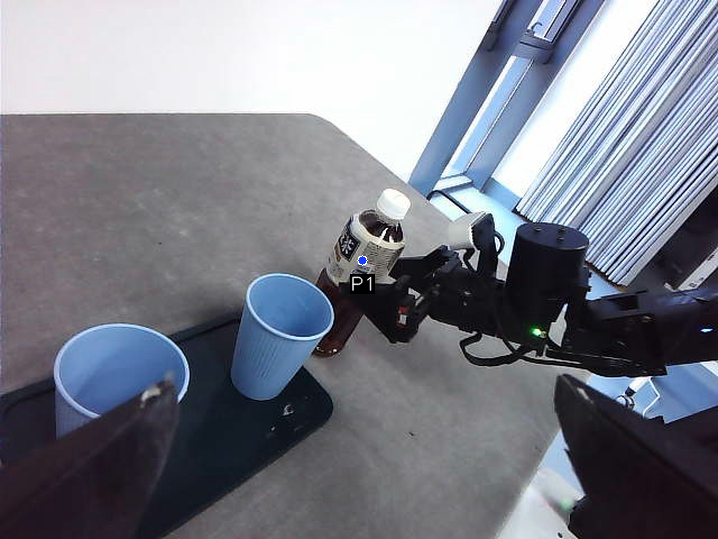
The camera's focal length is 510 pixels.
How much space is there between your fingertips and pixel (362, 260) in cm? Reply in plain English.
The separation between the fingertips and pixel (362, 260) measures 39.7 centimetres.
